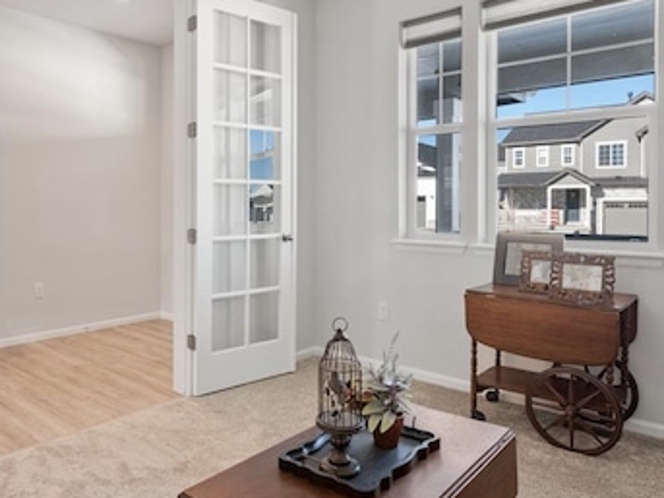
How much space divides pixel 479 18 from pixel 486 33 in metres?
0.10

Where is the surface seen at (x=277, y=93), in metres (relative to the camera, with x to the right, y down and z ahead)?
(-0.36, -1.01, 3.60)

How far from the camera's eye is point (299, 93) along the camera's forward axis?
393 cm

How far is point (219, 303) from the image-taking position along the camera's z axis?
133 inches

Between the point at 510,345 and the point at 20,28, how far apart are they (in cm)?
402

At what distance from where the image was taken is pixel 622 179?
10.1 feet

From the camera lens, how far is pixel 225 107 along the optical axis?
3.30 metres

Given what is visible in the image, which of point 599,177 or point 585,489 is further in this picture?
point 599,177

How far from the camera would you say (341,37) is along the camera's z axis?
3.93m

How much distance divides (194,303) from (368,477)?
2004 millimetres

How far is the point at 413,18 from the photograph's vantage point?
359cm

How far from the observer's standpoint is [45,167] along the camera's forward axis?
4.29m

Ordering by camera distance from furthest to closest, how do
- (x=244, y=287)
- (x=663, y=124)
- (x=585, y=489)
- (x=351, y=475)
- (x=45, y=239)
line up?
(x=45, y=239)
(x=244, y=287)
(x=663, y=124)
(x=585, y=489)
(x=351, y=475)

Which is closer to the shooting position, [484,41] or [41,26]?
[484,41]

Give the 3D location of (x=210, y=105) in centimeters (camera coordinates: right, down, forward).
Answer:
(-71, -83, 318)

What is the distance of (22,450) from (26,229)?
89.8 inches

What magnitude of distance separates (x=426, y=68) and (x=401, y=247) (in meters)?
1.16

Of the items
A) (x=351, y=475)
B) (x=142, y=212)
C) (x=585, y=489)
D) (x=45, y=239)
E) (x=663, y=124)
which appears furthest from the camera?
(x=142, y=212)

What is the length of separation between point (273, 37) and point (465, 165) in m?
1.45

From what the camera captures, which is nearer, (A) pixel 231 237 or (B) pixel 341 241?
(A) pixel 231 237

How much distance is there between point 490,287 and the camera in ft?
10.2

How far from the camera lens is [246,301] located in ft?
11.6

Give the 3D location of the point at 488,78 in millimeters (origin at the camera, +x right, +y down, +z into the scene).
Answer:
(902, -1014, 3439)
